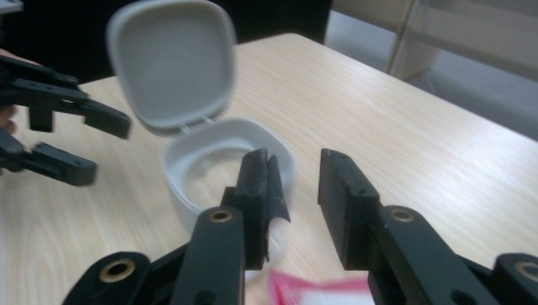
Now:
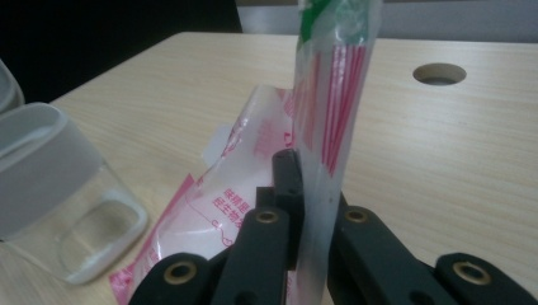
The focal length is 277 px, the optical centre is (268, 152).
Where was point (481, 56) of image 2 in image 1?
out of view
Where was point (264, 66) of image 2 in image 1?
[388, 113]
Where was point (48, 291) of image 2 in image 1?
hidden
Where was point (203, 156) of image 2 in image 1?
hidden
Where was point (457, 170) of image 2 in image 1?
out of view
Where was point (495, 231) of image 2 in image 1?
out of view
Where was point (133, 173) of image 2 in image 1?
hidden
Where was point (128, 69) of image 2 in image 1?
[243, 56]
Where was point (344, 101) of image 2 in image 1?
moved
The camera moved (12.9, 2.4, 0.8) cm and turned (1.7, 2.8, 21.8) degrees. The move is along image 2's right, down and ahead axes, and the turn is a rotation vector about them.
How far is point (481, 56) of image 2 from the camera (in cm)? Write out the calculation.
Match in image 1: out of view, so can't triangulate
Estimated depth ~ 30.3 cm
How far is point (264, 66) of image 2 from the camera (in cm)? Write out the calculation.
Match in image 1: (388, 113)
Lens distortion: small
Corrected for the turn = (388, 113) rotated by (-1.7, -2.8, -21.8) degrees = (351, 84)
Parallax in x = 351 - 264 = 87 px
Pixels from centre = 351 - 268 = 83 px
Depth = (focal length * move right - pixels from centre * move ahead) / parallax = (277 * 12.9 - 83 * 0.8) / 87 = (3573.3 - 66.4) / 87 = 3506.9 / 87 = 40.3 cm
